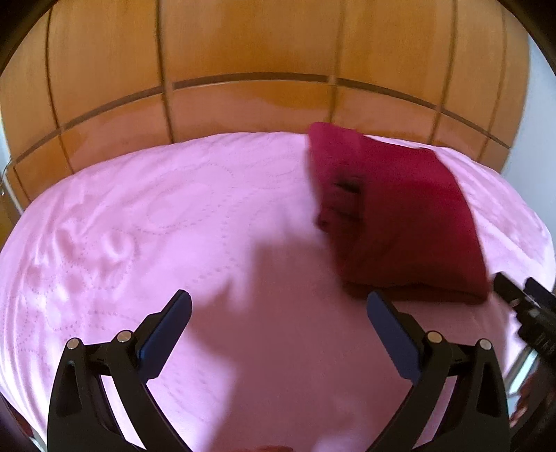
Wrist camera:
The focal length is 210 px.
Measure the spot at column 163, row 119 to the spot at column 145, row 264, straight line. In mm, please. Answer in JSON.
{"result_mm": 349}
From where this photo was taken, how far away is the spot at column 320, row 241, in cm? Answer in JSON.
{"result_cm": 22}
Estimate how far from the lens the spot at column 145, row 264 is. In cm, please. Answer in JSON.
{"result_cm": 20}
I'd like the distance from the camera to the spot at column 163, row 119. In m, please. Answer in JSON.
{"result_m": 0.37}
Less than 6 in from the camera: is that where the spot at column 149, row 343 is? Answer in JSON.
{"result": true}
